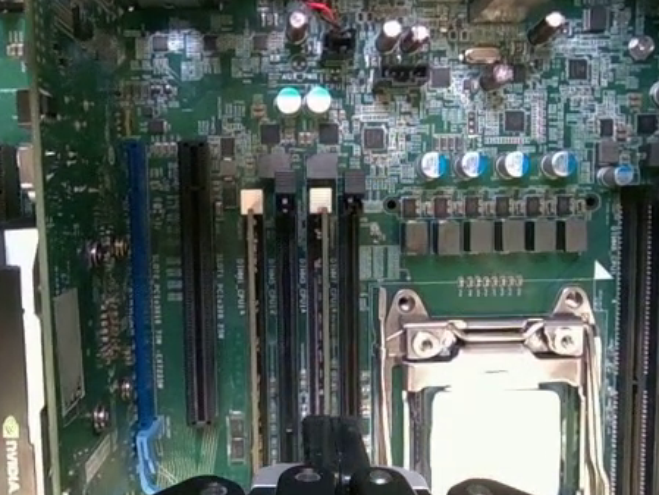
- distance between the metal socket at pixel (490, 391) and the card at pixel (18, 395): 140 millimeters
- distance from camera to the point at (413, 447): 190 millimeters
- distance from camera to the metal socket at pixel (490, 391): 191 millimeters
